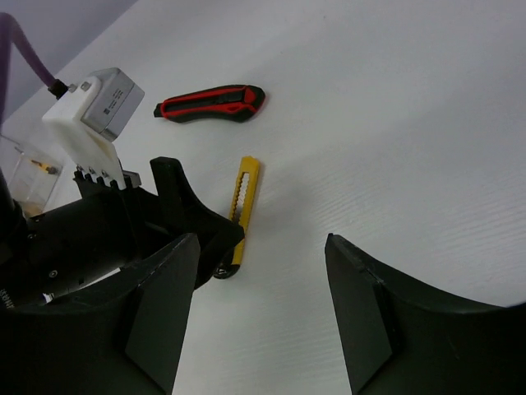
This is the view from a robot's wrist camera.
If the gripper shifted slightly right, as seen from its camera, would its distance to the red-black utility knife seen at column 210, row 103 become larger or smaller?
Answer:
larger
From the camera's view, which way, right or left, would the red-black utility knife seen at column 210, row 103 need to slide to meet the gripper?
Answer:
right
